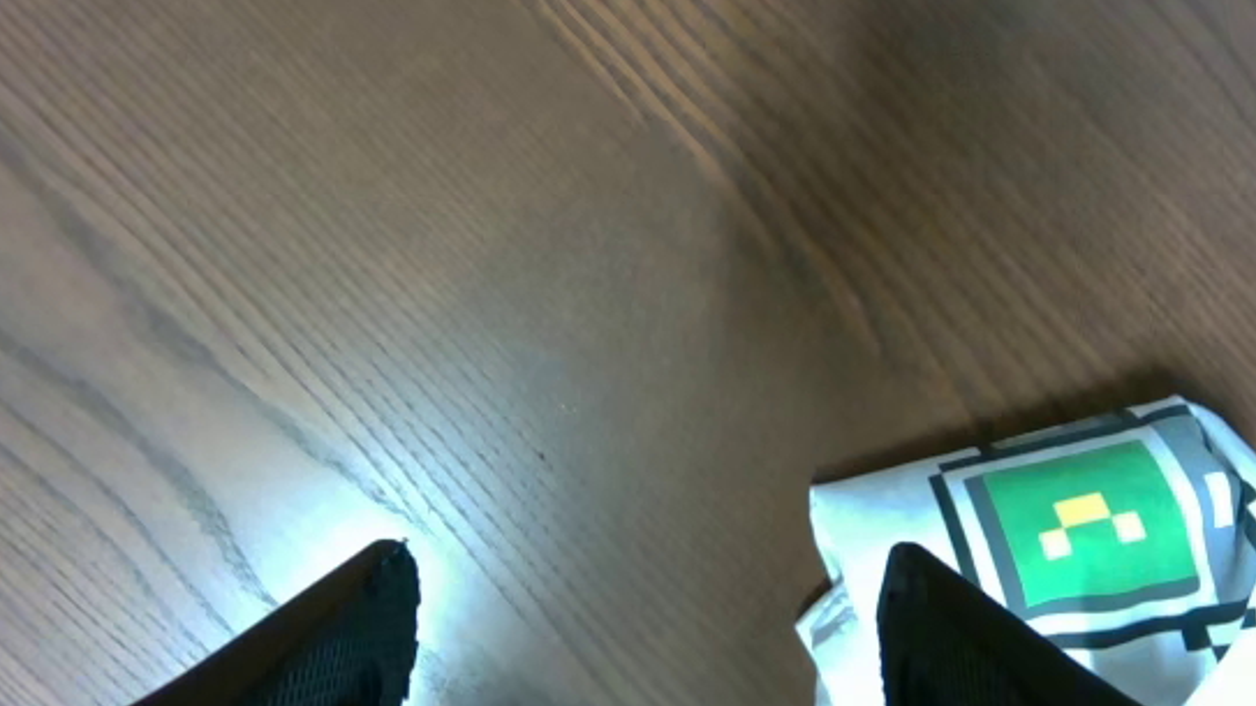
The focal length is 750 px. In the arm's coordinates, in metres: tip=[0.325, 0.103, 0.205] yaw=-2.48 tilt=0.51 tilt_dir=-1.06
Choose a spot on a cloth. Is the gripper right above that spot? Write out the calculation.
Cloth: at (1118, 521)
Where the gripper would land: (591, 421)
Error right in the image ≈ 0.192 m
Error up in the image ≈ -0.030 m
Image right, in the arm's axes = (cos(yaw), sin(yaw)) = (cos(-2.48), sin(-2.48)) = (-0.789, -0.614)
Image up, in the arm's axes = (-sin(yaw), cos(yaw)) = (0.614, -0.789)
Move = error right · image right + error up · image up = 0.192 · (-0.789, -0.614) + (-0.030) · (0.614, -0.789) = (-0.170, -0.094) m
Goal = tip + move = (0.325, 0.103) + (-0.170, -0.094) = (0.155, 0.009) m
Distance to move = √((-0.170)² + (-0.094)²) = 0.194 m
Lined up (within 0.02 m)? 0.194 ≥ 0.02, so no
